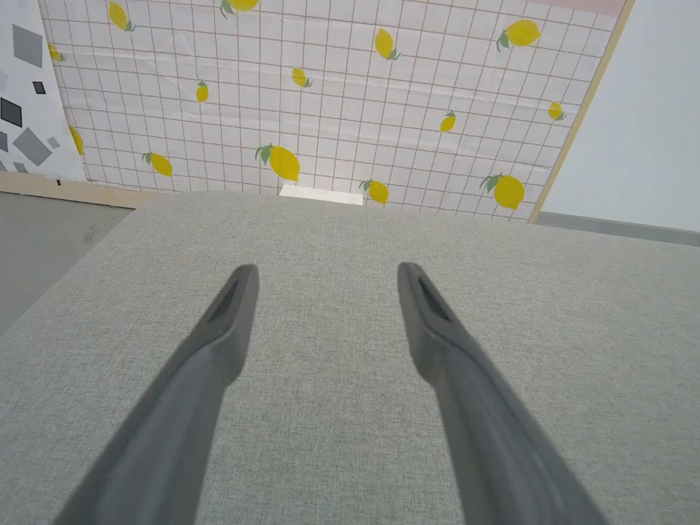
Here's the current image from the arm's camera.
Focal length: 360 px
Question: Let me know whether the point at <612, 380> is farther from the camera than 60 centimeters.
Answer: No

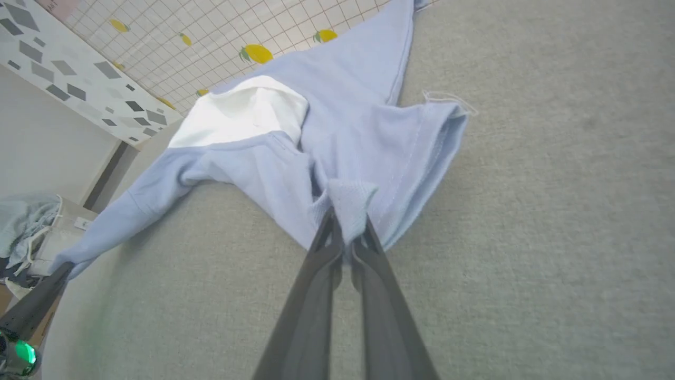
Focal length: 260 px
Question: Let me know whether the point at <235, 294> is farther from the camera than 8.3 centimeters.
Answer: Yes

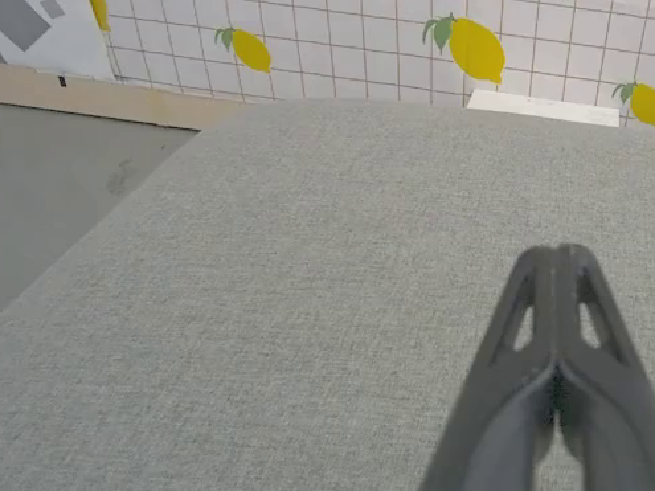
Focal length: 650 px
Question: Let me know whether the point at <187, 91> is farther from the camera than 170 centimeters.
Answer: No

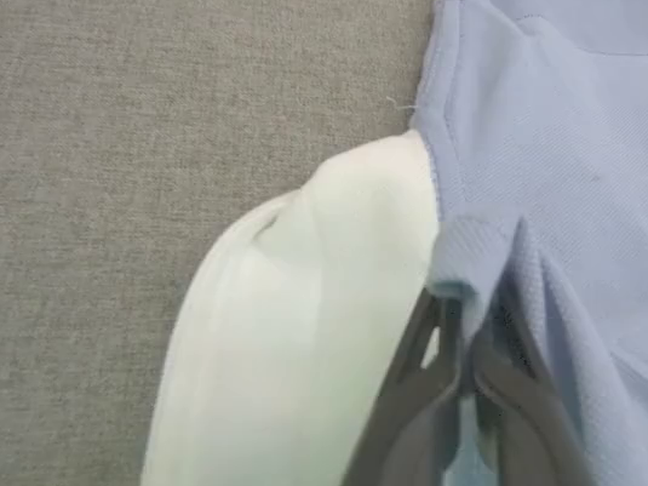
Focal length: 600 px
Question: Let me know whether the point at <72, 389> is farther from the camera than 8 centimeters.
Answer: Yes

